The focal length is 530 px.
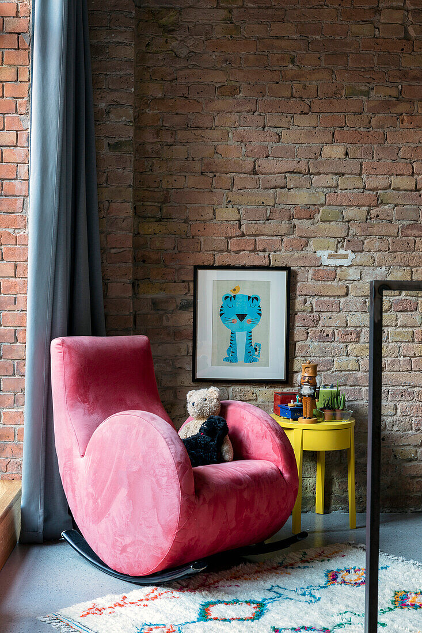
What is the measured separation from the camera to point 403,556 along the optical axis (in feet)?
7.36

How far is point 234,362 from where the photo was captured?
2.90m

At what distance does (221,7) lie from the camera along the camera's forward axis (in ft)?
9.50

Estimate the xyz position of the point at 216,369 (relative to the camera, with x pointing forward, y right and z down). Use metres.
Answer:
(2.90, 0.03, 0.29)

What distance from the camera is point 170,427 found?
1.82 m

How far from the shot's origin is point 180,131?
290 centimetres

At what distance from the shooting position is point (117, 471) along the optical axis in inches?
73.9

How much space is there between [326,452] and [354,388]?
0.38 m

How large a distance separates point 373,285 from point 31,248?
69.7 inches

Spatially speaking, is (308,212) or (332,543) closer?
(332,543)

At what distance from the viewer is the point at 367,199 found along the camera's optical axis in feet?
9.66

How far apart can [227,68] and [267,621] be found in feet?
8.60

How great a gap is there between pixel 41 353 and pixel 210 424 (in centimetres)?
80

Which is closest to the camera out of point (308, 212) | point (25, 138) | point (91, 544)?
point (91, 544)

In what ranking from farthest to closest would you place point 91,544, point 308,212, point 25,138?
1. point 308,212
2. point 25,138
3. point 91,544

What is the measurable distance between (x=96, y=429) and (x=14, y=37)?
72.5 inches

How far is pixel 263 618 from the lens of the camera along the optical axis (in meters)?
1.69

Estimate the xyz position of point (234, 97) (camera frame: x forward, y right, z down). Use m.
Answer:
(2.90, 0.13, -1.20)

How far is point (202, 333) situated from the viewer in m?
2.90

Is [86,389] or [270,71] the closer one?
[86,389]

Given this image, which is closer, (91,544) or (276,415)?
(91,544)

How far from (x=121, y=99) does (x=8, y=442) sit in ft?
5.92

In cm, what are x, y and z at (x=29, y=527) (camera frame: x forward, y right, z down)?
(229, -78, 91)
